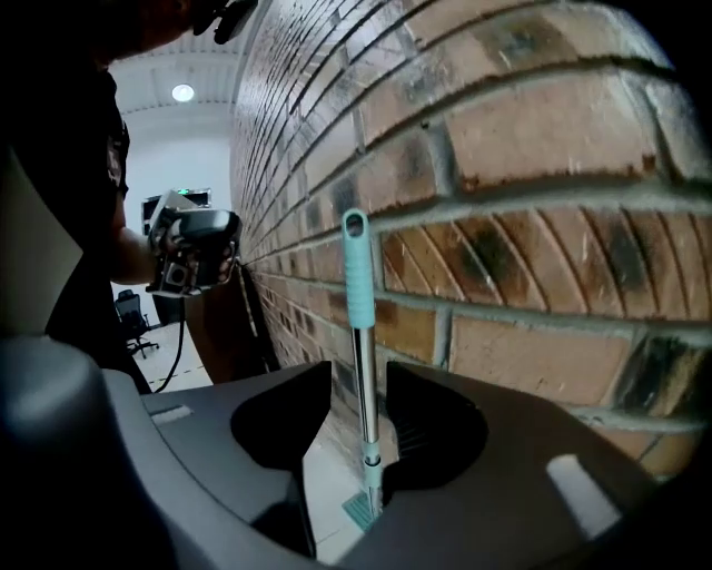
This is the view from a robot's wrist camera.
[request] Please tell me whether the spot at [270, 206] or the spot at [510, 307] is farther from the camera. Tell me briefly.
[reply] The farther one is the spot at [270, 206].
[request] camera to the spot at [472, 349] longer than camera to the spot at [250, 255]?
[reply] No
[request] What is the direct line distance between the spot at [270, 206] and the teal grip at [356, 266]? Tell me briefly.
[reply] Somewhere around 40.9 cm.
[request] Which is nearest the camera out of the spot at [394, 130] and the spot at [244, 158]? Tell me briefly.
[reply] Going with the spot at [394, 130].
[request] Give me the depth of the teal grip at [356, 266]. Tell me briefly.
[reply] Estimated at 9.5 cm.
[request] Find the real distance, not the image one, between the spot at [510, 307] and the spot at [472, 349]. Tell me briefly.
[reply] Best guess: 3.7 cm.
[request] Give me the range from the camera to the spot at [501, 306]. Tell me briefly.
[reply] Maybe 7.8 cm.
